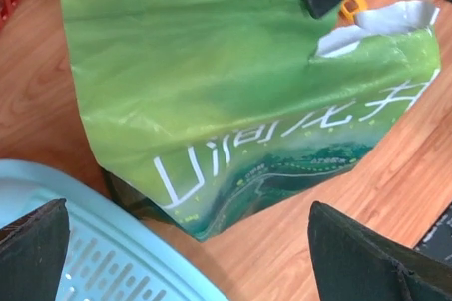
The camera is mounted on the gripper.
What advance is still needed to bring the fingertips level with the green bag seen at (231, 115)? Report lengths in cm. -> 6.4 cm.
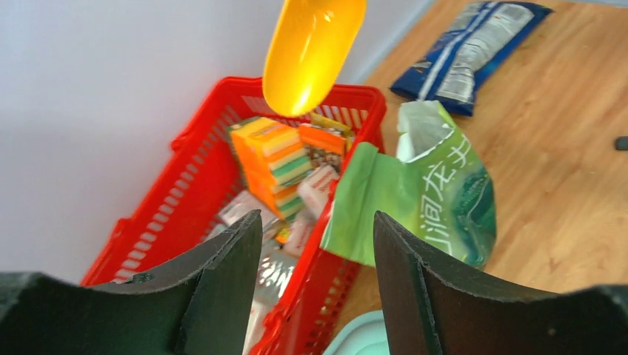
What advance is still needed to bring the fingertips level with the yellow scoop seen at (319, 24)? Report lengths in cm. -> 15.2 cm.
